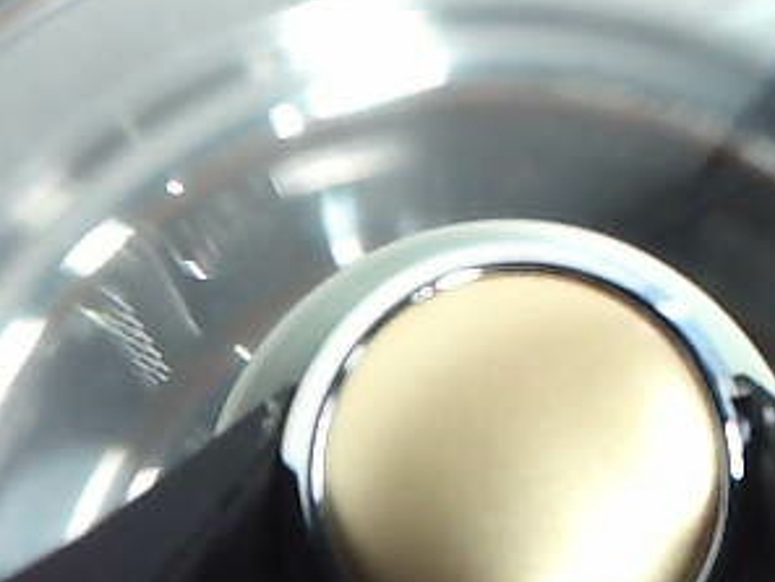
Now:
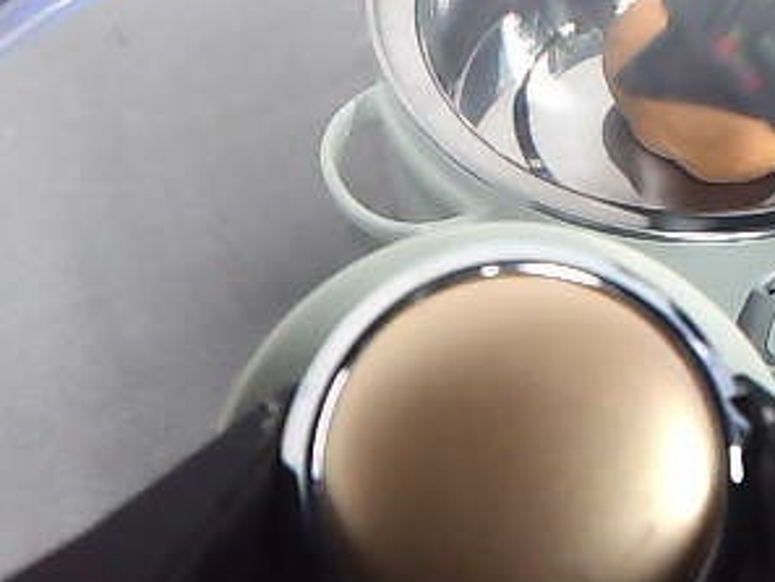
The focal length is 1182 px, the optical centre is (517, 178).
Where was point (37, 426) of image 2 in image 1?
out of view
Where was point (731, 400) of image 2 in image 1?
on the gripper
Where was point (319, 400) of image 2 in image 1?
moved
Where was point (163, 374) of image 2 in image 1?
out of view
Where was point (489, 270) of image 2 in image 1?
moved
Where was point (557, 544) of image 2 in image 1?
moved
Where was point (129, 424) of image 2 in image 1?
out of view
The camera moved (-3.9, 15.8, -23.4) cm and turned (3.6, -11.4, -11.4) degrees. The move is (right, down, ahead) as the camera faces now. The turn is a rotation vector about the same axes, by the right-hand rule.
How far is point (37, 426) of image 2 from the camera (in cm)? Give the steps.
In image 1: out of view, so can't triangulate
Depth by eye ≈ 50.6 cm
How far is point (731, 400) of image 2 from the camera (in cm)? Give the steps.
In image 1: it moves with the camera, so can't triangulate
Depth by eye ≈ 11.3 cm
